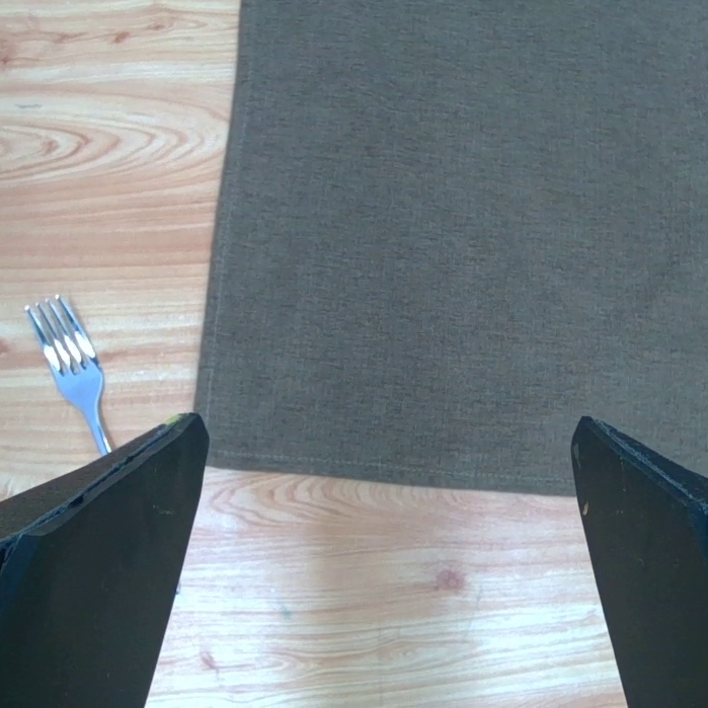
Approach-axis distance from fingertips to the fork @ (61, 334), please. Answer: Roughly 148 millimetres.
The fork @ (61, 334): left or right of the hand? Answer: left
